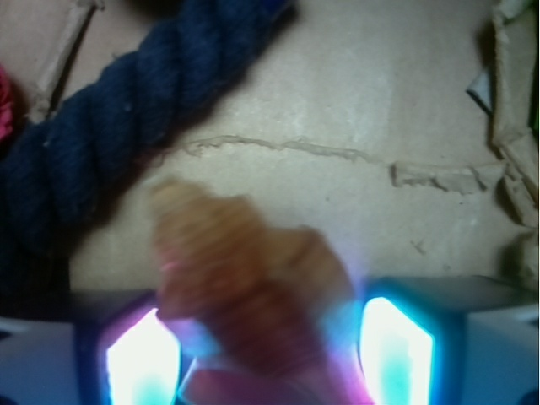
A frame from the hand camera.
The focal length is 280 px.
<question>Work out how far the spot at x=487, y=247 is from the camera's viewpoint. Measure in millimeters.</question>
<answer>62</answer>
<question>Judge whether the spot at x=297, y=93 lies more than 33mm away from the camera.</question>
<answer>yes</answer>
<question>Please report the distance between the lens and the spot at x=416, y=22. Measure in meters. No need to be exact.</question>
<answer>0.06</answer>
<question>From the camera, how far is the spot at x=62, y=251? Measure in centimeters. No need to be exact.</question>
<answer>6</answer>
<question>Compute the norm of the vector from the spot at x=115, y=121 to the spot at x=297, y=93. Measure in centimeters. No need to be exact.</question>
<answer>4</answer>
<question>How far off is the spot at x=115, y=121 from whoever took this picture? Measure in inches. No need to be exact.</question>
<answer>2</answer>
